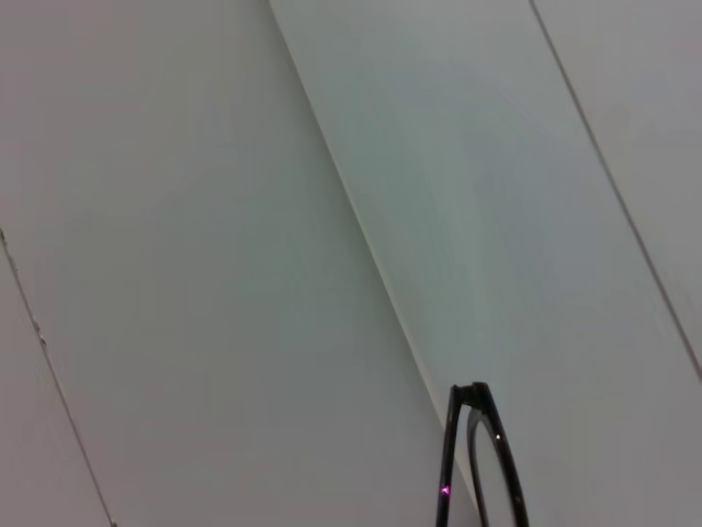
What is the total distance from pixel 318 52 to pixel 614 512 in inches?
22.11

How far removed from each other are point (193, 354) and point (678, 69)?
0.519m

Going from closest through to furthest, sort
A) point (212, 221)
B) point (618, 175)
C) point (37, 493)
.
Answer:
point (618, 175) < point (37, 493) < point (212, 221)

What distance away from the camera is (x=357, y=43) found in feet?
2.258

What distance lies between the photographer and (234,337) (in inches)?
28.55

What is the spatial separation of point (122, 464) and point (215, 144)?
351mm

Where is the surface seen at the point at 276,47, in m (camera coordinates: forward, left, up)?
(0.789, 0.096, 0.257)

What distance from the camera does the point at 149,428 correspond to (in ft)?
2.232

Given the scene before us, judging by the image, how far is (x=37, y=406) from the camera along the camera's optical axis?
0.645m

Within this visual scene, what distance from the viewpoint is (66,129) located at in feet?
2.259

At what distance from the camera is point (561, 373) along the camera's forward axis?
60.2 centimetres

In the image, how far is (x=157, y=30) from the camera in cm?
73.7

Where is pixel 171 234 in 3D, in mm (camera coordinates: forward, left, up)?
(714, 200, 34)

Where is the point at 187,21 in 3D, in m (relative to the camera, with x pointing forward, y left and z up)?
(0.751, 0.192, 0.274)

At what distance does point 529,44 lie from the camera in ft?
1.644

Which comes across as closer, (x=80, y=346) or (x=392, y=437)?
(x=80, y=346)

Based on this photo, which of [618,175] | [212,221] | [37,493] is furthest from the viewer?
[212,221]

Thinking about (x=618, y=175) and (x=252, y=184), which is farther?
(x=252, y=184)

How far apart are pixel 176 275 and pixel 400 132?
0.922ft

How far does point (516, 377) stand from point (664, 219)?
0.836ft

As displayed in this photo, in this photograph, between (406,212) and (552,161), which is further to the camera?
(406,212)

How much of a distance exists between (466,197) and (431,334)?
0.669 ft

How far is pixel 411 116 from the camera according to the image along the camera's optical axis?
0.652m
